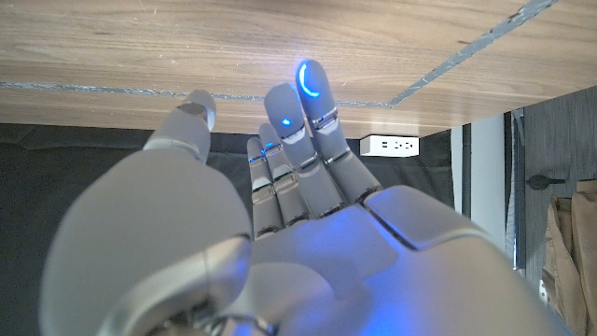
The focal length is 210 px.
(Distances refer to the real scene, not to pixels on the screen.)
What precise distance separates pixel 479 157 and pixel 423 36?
1730mm

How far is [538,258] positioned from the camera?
49.81 inches

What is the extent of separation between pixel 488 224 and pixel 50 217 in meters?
2.168

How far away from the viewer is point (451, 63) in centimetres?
22.8

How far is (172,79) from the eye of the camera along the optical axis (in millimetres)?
283

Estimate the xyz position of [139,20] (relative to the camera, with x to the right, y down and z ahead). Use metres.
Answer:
(-0.132, -0.120, 0.178)

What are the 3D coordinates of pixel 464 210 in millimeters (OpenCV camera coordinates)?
(447, 91, 548)

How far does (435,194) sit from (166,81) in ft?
2.221

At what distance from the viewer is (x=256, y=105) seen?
371 mm

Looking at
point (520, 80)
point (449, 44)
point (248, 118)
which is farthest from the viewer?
point (248, 118)

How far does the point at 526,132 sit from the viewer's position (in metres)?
1.330

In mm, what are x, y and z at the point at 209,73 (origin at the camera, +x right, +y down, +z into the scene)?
(-106, -116, 263)

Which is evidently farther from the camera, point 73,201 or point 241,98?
point 73,201

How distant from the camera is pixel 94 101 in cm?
37.0

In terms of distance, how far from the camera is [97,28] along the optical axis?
0.190 meters

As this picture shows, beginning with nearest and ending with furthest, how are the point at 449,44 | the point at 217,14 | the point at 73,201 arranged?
the point at 217,14 < the point at 449,44 < the point at 73,201

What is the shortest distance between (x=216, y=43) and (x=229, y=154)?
1.320 ft

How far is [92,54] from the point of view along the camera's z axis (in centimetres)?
23.1

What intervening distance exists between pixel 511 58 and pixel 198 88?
0.378 m

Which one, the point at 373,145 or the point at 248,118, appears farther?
the point at 373,145

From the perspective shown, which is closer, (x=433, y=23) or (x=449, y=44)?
(x=433, y=23)

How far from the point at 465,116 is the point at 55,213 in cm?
97.2

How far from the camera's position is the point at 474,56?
0.707ft
